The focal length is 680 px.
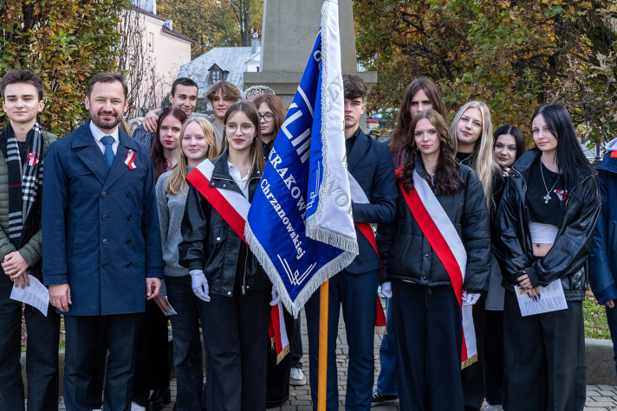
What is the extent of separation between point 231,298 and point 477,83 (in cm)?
472

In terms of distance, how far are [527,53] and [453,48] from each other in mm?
2711

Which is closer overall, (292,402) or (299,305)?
(299,305)

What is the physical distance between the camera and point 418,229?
4034mm

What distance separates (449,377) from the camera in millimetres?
4038

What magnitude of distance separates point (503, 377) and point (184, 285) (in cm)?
217

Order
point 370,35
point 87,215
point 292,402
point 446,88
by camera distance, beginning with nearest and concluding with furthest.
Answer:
point 87,215, point 292,402, point 446,88, point 370,35

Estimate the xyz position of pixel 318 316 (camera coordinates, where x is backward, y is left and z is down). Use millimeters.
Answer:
(-4252, -62, 697)

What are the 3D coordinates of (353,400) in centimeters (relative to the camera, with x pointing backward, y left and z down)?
(-412, -27, 119)

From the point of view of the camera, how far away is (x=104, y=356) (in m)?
4.25

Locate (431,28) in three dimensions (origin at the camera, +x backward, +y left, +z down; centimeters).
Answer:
(-961, -173, -251)

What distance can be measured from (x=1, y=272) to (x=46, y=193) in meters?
0.57

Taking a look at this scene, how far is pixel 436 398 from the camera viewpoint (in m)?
4.06

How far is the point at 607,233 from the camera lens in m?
4.39

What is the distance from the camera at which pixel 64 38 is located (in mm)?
6053

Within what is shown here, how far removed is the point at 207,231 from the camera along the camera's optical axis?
13.0 feet

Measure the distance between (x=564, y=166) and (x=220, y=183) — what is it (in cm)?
206

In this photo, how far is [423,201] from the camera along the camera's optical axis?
4.06 meters

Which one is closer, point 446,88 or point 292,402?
point 292,402

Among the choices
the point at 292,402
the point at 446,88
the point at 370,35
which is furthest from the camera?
the point at 370,35

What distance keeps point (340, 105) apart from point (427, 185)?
0.72 m

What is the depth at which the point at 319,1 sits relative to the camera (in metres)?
7.23

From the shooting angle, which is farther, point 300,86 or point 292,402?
point 292,402
